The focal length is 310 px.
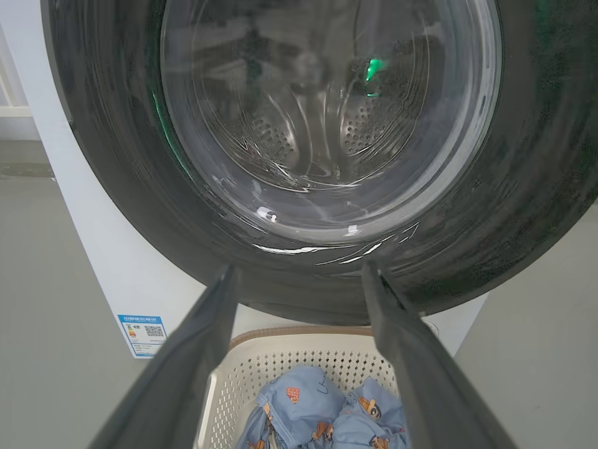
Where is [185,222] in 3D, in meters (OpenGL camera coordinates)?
(-0.126, 0.001, -0.346)

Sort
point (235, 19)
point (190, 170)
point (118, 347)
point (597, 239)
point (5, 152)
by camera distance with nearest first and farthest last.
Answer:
point (235, 19)
point (190, 170)
point (118, 347)
point (597, 239)
point (5, 152)

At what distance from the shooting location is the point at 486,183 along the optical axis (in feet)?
1.01

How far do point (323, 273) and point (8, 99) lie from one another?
1.36 meters

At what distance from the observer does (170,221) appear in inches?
13.48

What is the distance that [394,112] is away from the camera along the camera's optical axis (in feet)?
1.10

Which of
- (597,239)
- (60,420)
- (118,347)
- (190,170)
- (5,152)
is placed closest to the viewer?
(190,170)

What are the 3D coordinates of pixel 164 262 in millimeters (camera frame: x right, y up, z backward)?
(-174, -49, -402)

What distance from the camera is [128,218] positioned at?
33.7cm

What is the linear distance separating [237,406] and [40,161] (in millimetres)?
1143

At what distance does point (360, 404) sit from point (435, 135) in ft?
1.14

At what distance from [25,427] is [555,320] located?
100.0cm

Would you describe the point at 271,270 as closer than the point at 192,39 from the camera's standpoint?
No

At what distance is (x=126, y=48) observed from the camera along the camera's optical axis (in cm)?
26.3

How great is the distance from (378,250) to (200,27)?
0.30m

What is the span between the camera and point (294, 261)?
1.221 feet

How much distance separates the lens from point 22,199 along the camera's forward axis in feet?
3.20

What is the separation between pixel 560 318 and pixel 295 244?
2.234 feet

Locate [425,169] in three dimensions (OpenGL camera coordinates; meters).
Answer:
(0.146, 0.063, -0.345)

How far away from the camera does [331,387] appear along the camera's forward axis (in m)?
0.44

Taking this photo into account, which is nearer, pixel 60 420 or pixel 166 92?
pixel 166 92

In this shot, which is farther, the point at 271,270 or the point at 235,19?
the point at 271,270

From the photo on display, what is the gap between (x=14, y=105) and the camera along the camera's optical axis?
106.7cm
